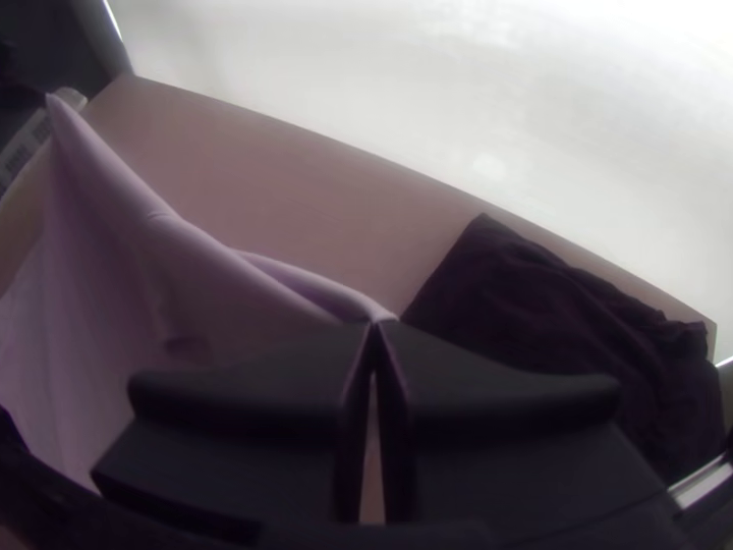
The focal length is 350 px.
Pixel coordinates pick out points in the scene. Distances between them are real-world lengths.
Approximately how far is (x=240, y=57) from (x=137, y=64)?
2.146 feet

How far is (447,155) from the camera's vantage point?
0.469 metres

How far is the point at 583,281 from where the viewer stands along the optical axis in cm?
26.8

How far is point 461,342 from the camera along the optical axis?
0.238m

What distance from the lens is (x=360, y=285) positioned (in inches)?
12.46

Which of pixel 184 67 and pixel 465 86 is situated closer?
pixel 465 86

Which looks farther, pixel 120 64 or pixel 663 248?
pixel 120 64

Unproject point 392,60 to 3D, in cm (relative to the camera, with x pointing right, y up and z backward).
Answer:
(3.2, 27.3, -38.7)

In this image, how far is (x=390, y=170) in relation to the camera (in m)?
0.370

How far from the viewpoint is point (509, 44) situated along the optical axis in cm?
28.6

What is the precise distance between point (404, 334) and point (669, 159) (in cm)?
40.2

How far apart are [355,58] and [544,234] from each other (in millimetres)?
339

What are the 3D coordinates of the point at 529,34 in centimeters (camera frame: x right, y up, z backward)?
(16.6, 23.9, -26.2)

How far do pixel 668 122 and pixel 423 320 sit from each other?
33.0cm

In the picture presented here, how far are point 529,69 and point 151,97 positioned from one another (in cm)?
63.8

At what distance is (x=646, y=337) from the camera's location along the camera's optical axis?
0.759 feet

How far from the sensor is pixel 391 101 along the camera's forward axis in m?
0.445

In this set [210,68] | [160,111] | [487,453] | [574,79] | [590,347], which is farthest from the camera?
[210,68]

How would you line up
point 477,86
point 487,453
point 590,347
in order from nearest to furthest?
point 487,453 → point 590,347 → point 477,86

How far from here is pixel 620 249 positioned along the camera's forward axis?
1.337 ft

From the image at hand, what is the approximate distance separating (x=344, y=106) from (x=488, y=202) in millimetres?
298

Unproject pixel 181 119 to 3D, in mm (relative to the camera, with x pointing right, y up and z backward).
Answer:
(-296, 236, -456)
